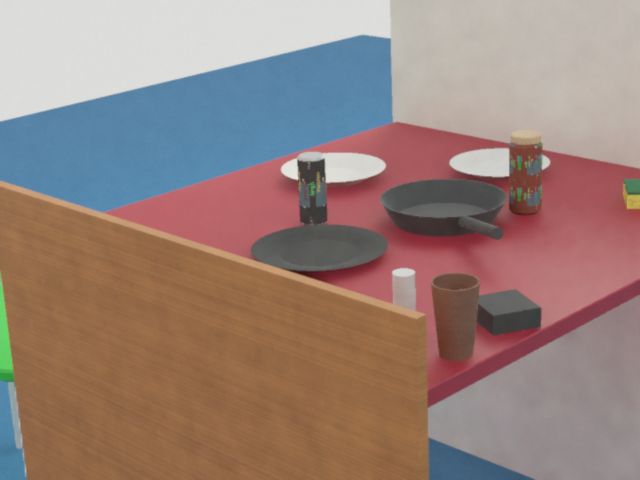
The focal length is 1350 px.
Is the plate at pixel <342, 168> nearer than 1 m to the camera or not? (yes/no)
No.

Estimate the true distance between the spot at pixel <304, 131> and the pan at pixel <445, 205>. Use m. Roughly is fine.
3.9 m.

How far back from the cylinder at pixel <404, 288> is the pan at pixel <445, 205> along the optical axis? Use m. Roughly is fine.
0.5 m.

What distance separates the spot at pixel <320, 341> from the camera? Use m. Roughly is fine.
2.0 m.

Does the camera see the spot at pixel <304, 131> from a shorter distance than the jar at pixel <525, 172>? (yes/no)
No.

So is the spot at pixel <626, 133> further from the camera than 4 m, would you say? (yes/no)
No.

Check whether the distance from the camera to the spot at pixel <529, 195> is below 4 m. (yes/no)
Yes.

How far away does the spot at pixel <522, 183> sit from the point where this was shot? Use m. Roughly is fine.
2.5 m.

